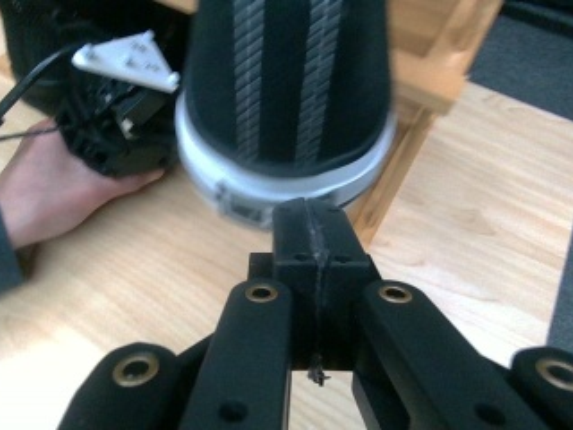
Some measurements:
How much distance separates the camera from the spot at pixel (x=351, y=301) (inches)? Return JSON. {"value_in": 3.2}
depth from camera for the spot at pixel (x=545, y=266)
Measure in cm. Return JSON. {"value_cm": 35.3}
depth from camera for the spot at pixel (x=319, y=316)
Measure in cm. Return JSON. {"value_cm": 8.2}
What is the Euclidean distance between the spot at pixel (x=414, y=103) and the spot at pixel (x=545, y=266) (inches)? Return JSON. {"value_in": 10.0}
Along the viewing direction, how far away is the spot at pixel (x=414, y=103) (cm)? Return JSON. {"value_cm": 18.7}
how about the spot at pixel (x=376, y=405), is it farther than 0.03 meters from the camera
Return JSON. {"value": true}
